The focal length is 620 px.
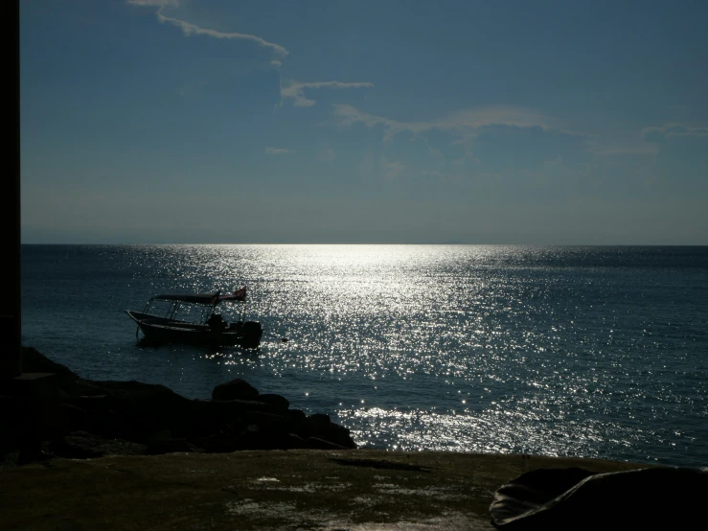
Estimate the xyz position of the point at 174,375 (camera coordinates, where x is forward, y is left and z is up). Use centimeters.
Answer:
(3809, 1103, -675)

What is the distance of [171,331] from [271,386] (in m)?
17.7

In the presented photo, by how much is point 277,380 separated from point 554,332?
2898 centimetres

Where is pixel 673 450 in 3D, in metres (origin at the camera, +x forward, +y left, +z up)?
(21.58, -11.16, -6.43)

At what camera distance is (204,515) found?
5281 mm

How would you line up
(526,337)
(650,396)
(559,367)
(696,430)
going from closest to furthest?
(696,430) < (650,396) < (559,367) < (526,337)

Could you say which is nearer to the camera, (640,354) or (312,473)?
(312,473)

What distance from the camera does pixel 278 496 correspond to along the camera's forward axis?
581cm

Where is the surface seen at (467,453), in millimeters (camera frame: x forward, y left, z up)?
(7902, -1443, -2404)

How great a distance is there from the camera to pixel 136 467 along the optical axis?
679 centimetres

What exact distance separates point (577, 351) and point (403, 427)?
2387cm

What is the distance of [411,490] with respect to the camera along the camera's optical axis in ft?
20.1

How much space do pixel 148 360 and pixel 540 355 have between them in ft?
87.9

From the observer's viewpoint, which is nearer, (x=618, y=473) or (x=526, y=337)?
(x=618, y=473)

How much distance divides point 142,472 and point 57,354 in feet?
127

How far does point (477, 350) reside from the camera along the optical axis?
45031 millimetres

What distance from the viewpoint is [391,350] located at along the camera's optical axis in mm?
45344

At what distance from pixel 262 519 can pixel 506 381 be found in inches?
1195

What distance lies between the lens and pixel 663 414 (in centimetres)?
2616

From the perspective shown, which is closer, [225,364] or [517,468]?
[517,468]

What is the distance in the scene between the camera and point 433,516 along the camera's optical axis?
211 inches

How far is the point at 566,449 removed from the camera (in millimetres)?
21781

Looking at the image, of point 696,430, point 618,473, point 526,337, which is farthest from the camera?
point 526,337
